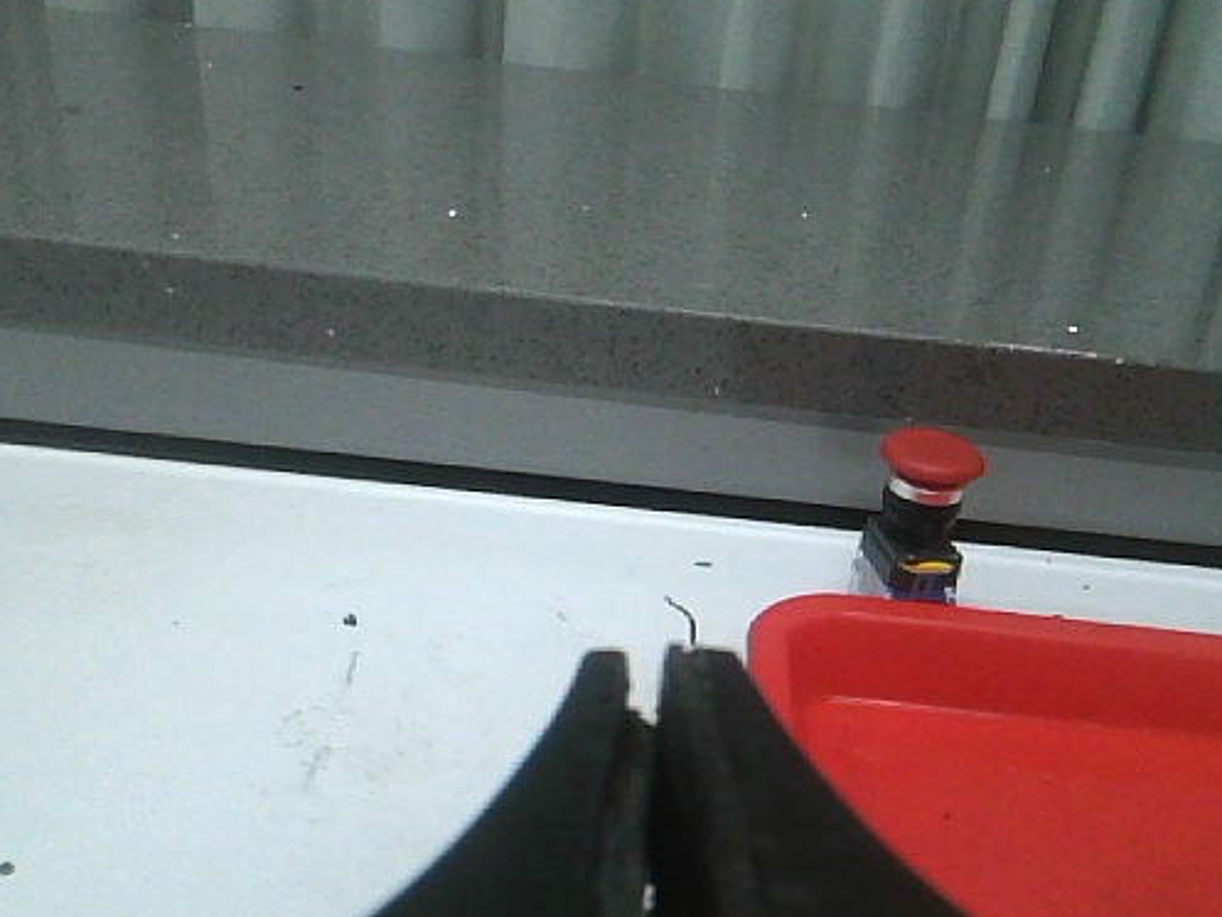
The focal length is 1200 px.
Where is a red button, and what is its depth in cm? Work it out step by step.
Pixel: (928, 456)
Edge pixels: (886, 458), (982, 458)
Span in pixels = 982 − 886 = 96 px
True span ≈ 3.6 cm
Distance = focal length × true span / span in pixels = 1200 × 3.6 / 96 = 45.0 cm
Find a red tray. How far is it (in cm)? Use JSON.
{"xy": [1201, 822], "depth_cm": 38.9}
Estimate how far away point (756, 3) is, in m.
0.99
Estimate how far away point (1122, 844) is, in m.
0.38
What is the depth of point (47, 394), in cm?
54.6
